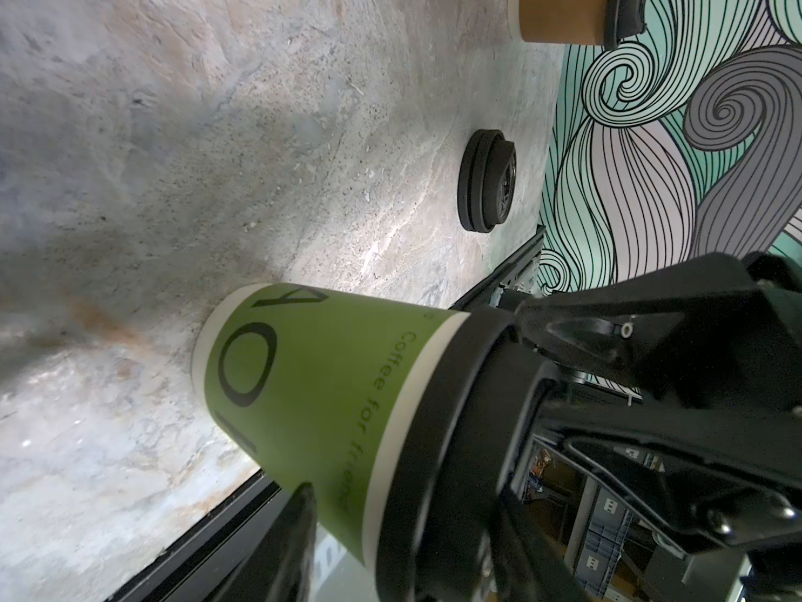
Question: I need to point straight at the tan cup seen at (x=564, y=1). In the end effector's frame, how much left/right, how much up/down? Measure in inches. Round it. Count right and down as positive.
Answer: 6, -6

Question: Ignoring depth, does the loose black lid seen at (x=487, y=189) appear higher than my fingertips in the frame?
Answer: yes

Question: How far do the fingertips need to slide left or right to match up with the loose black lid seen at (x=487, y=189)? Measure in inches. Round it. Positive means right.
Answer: 3

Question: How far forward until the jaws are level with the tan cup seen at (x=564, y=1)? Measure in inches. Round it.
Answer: 12

